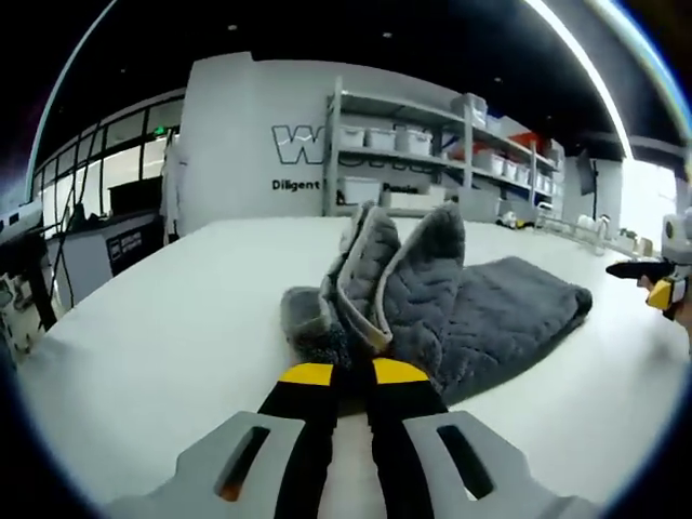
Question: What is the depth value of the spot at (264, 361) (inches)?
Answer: 5.7 inches.

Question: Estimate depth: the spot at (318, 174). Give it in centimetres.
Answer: 245.6 centimetres.

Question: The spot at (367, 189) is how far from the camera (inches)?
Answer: 89.1 inches.

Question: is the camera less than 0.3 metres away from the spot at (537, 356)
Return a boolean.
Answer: True

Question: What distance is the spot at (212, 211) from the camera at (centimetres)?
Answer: 214.1 centimetres.

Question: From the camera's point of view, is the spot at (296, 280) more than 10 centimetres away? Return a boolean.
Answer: True

